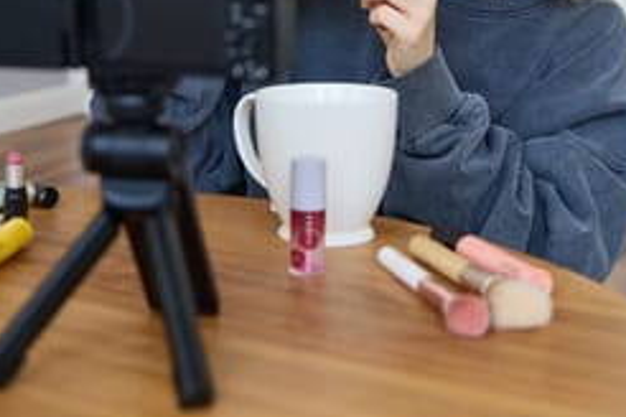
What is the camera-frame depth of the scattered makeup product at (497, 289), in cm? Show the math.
Opposite edges: (406, 250), (553, 314)
Physical span across the line of sight ≈ 7.4 cm
Span in the image = √((553 - 406)² + (314 - 250)²) = 160 px
Focal length ≈ 1120 px
Depth = focal length · physical span / span in the image = 1120 · 7.4 / 160 = 51.8 cm
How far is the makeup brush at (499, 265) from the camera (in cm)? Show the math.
Opposite edges: (456, 242), (553, 284)
Physical span across the line of sight ≈ 5.5 cm
Span in the image = √((553 - 456)² + (284 - 242)²) = 106 px
Depth = focal length · physical span / span in the image = 1120 · 5.5 / 106 = 58.1 cm
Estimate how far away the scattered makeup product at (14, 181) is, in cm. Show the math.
Opposite edges: (16, 151), (16, 217)
Physical span across the line of sight ≈ 4.0 cm
Span in the image = 217 - 151 = 66 px
Depth = focal length · physical span / span in the image = 1120 · 4.0 / 66 = 67.9 cm
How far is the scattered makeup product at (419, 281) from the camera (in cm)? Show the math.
Opposite edges: (376, 259), (490, 326)
Physical span across the line of sight ≈ 6.1 cm
Span in the image = √((490 - 376)² + (326 - 259)²) = 132 px
Depth = focal length · physical span / span in the image = 1120 · 6.1 / 132 = 51.8 cm
